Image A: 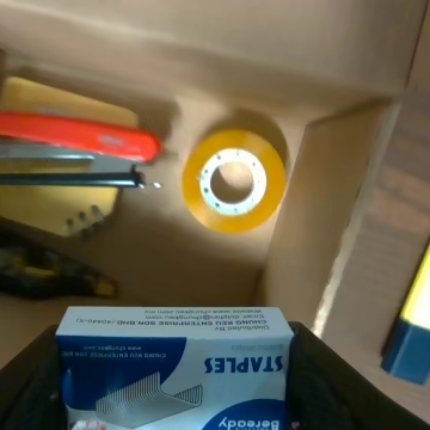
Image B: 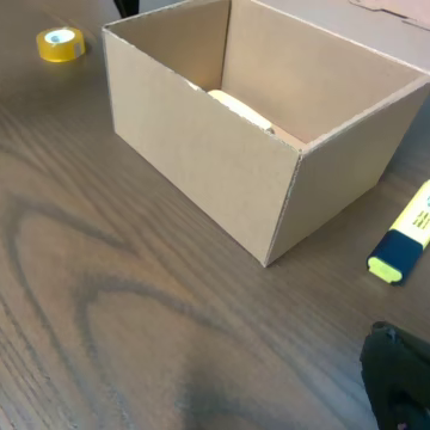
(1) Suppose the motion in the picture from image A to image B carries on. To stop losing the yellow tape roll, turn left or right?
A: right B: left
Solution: B
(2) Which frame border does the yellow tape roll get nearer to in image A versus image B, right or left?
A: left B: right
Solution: B
